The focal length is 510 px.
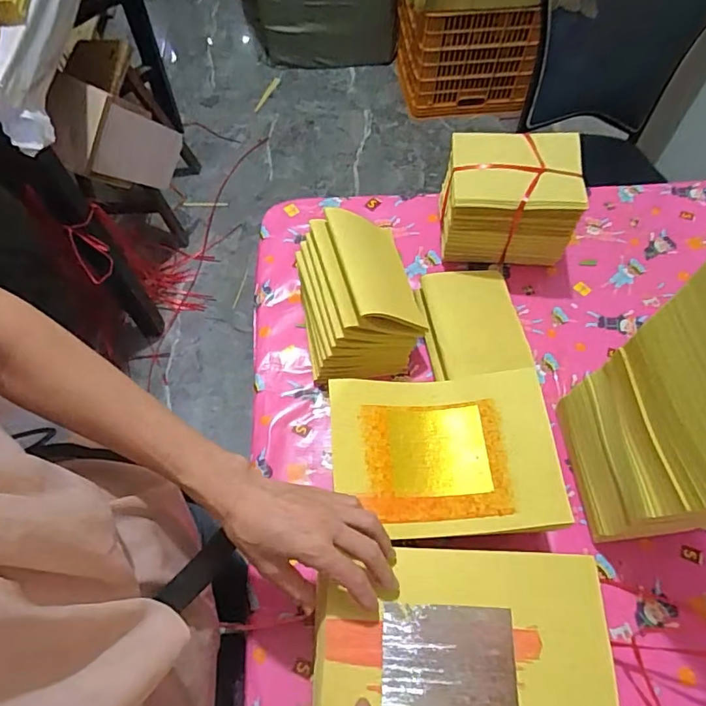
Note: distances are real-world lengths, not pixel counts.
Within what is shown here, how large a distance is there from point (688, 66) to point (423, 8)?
0.760 metres

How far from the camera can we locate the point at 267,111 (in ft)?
6.184

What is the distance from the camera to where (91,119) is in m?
1.206

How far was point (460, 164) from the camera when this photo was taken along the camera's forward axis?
2.071 ft

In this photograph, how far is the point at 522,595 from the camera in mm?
433

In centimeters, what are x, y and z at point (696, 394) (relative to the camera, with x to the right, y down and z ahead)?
(27.8, 3.3, 41.1)

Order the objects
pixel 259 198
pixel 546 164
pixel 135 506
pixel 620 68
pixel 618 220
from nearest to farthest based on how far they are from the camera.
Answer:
pixel 135 506
pixel 546 164
pixel 618 220
pixel 620 68
pixel 259 198

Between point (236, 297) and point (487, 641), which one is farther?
point (236, 297)

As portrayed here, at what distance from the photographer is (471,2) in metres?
1.493

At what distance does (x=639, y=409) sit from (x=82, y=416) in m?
0.475

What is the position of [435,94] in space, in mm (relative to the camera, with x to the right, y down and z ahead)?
(290, -908, 1786)

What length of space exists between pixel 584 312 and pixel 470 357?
198mm

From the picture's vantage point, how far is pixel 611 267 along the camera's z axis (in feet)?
2.369

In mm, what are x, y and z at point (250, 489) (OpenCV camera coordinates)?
(-81, 108, 403)

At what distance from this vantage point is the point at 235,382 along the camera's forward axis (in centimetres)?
143.9

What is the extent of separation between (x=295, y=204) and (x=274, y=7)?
4.983ft

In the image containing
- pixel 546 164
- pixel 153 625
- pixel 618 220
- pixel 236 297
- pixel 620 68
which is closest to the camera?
pixel 153 625

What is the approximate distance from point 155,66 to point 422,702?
6.138 feet

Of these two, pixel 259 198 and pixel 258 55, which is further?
pixel 258 55

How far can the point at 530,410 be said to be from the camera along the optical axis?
52.3cm

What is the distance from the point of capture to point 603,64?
3.845 ft

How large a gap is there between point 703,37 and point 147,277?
1.531 metres

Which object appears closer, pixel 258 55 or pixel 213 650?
pixel 213 650
